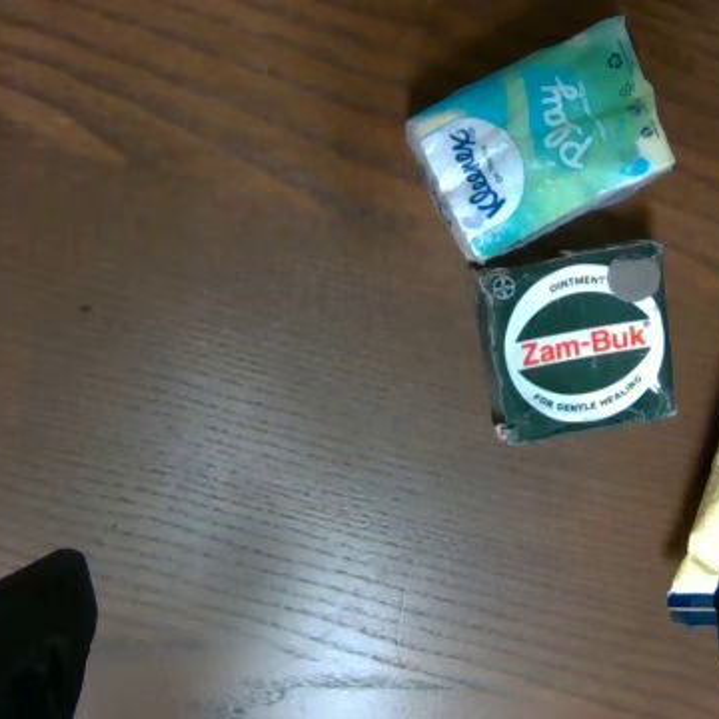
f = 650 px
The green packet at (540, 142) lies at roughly 20.3 cm from the camera.
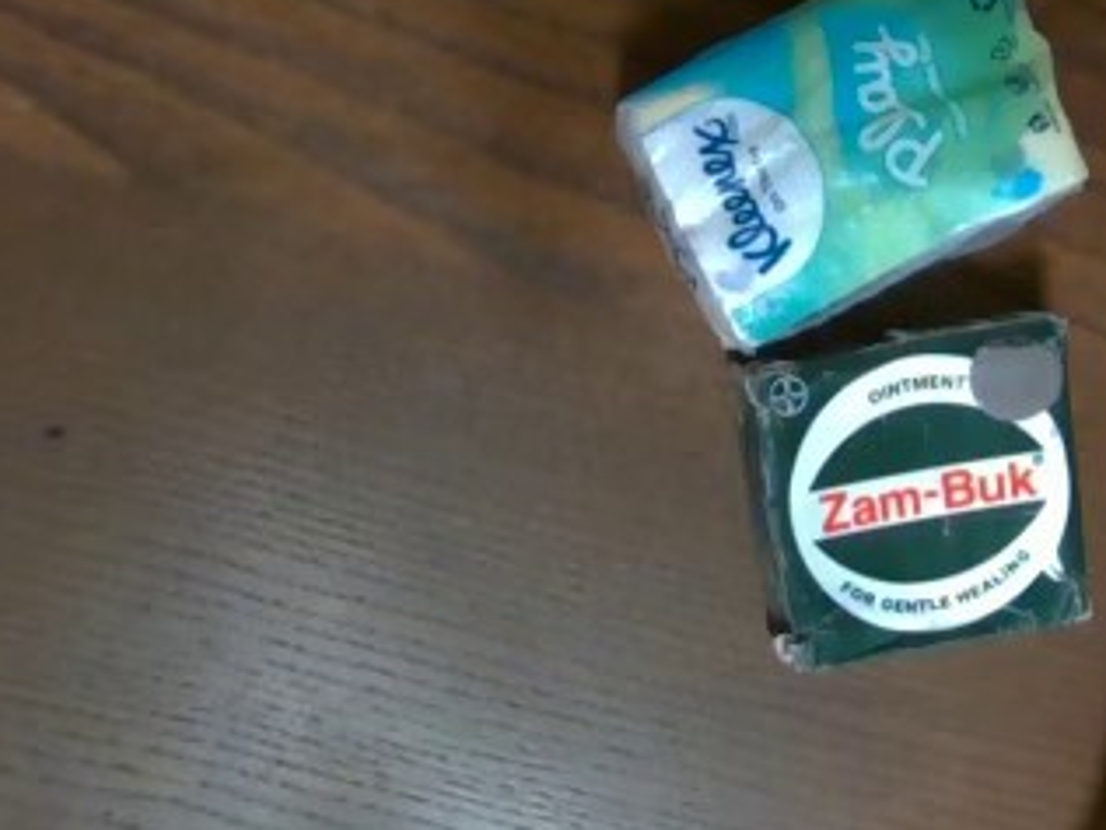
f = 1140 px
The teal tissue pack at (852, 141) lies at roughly 20.3 cm from the camera.
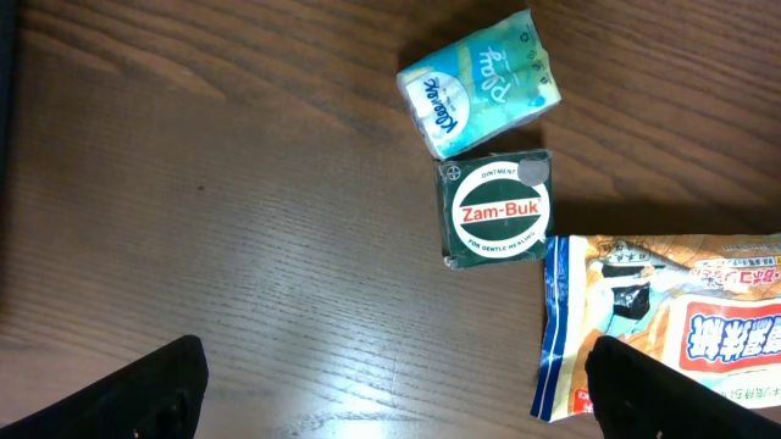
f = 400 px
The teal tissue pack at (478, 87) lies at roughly 20.2 cm from the camera.
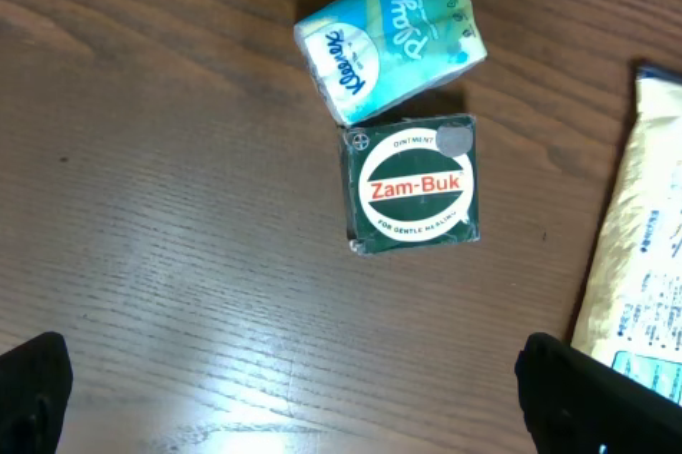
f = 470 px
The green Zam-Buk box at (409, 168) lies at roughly 22.3 cm from the camera.
